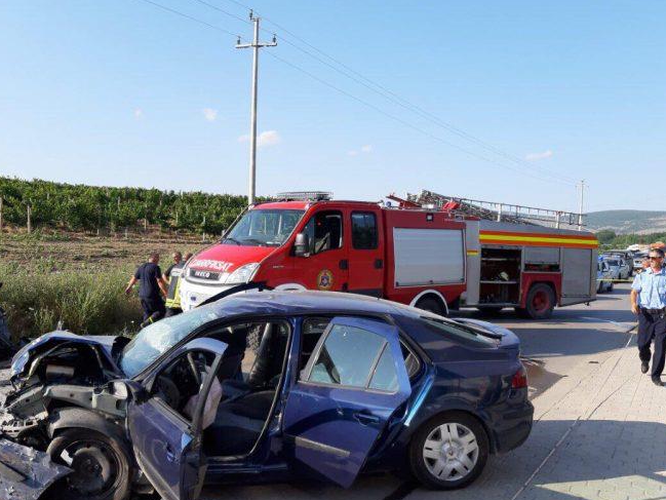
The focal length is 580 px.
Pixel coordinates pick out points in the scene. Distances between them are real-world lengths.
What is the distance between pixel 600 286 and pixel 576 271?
38.1 feet

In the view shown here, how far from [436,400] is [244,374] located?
164 cm

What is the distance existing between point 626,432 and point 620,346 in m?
6.12

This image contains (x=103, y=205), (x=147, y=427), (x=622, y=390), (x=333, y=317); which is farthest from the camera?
(x=103, y=205)

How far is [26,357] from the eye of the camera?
164 inches

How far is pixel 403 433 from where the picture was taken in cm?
405

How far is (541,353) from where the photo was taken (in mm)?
10304

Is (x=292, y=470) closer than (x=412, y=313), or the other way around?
(x=292, y=470)

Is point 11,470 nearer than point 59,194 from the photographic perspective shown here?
Yes

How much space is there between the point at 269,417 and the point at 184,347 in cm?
74

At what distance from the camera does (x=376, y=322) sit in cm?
426

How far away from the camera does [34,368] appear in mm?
4076

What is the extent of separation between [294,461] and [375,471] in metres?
0.62

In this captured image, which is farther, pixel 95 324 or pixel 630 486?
pixel 95 324

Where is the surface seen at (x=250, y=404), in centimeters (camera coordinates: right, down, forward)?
(-64, 120, 447)

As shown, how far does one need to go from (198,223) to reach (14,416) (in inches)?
1517

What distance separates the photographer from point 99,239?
33.6 m

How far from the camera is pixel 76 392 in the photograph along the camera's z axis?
3785 mm

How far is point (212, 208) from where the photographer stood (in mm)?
43553

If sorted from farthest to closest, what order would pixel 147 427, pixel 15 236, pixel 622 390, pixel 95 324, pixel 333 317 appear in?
pixel 15 236 > pixel 95 324 > pixel 622 390 > pixel 333 317 > pixel 147 427

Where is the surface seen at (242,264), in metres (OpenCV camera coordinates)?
(-1.32, 0.21, 8.41)

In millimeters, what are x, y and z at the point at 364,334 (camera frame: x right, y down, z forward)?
(227, 607, 4195)

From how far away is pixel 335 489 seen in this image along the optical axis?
4.34 meters
